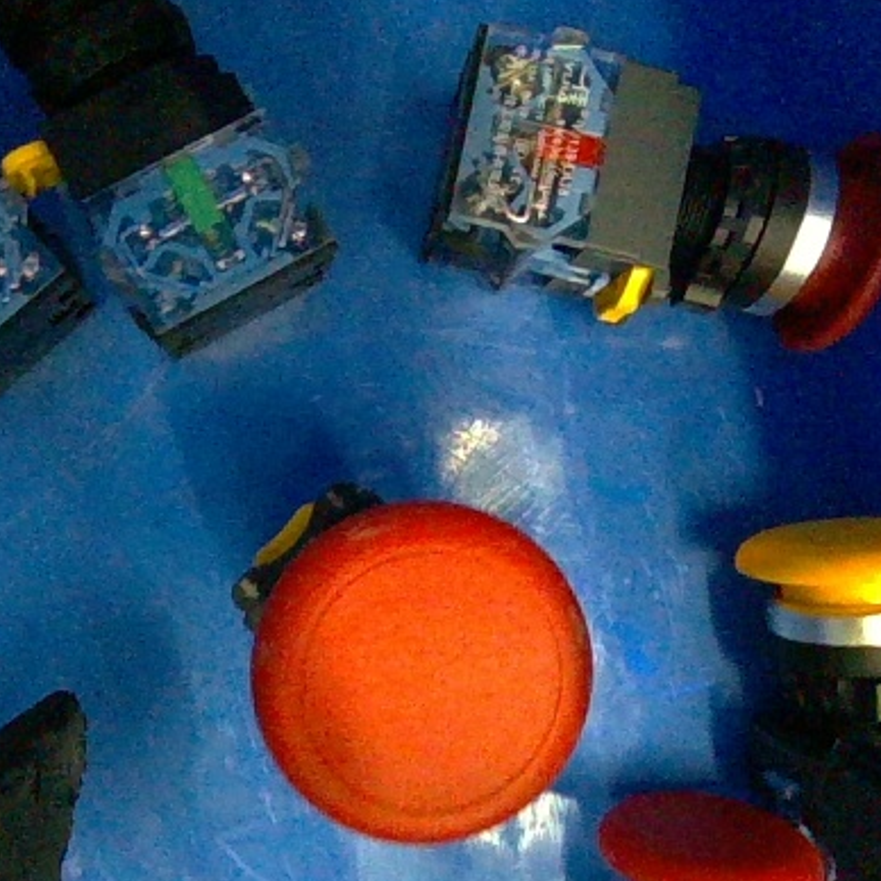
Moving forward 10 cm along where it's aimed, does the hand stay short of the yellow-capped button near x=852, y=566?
nope
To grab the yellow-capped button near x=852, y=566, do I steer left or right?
Right!
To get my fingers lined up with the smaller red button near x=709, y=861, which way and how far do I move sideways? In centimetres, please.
Something like 4.8 cm to the right.
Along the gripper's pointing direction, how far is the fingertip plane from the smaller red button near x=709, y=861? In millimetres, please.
It's 27 mm.
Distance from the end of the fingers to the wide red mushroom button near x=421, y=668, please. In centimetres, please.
0.9 cm, roughly.
